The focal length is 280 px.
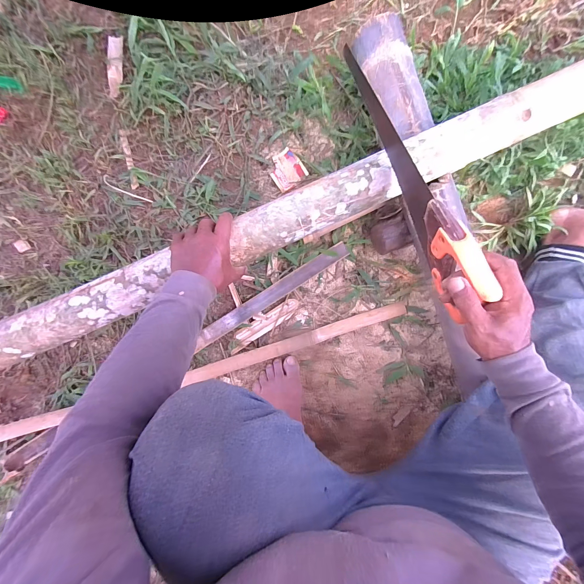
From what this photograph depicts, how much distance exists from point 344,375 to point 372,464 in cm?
18.8

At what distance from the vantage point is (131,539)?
191 millimetres

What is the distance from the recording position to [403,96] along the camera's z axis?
515 mm

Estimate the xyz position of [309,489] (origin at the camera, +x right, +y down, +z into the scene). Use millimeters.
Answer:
(17, 194, 278)

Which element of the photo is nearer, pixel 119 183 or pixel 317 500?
pixel 317 500

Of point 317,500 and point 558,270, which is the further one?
point 558,270

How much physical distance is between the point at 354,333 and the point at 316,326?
85 millimetres

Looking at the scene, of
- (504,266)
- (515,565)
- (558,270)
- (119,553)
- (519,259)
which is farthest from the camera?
(519,259)

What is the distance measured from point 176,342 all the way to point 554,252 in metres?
0.72

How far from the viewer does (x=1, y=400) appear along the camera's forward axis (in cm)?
63.9

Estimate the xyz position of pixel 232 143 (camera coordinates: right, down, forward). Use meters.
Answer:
(-0.143, -0.353, 0.678)

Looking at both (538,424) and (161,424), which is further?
(538,424)

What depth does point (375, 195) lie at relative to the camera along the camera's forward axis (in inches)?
18.33

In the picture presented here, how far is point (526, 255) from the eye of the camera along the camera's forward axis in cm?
60.8

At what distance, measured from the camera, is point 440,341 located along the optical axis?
24.21 inches

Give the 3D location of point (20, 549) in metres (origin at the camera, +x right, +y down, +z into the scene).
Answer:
(-0.168, 0.159, 0.176)

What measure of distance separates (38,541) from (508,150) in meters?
0.89

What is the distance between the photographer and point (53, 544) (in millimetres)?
174

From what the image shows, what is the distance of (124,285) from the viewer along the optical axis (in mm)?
465

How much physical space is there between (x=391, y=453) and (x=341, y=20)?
3.400ft

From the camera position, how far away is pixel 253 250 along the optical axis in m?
0.48

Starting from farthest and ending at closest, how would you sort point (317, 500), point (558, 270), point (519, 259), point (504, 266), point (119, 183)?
point (119, 183) > point (519, 259) > point (558, 270) > point (504, 266) > point (317, 500)

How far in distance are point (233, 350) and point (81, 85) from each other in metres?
0.80
